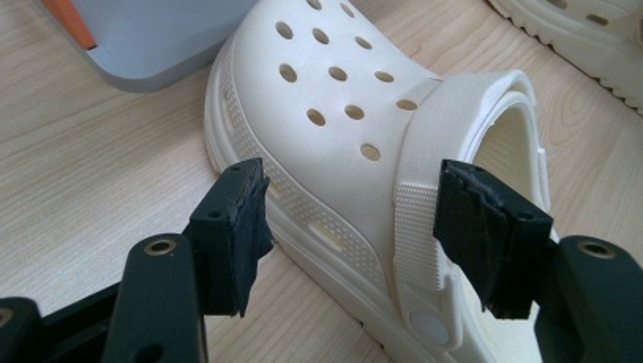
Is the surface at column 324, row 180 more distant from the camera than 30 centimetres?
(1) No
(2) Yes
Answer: (1)
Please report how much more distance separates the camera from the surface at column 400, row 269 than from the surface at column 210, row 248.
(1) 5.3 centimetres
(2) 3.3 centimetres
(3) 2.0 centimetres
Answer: (1)
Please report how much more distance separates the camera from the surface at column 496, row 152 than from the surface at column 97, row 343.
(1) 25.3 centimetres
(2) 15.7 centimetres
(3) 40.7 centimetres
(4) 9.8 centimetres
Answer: (4)
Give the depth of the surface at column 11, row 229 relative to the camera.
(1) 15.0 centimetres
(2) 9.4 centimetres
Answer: (1)
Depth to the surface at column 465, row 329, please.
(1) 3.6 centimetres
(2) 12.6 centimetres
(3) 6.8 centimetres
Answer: (2)
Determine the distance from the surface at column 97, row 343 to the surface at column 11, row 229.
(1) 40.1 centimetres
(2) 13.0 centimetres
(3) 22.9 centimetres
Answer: (2)
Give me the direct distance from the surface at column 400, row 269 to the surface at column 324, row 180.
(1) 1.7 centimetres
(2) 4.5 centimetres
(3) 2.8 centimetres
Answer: (2)
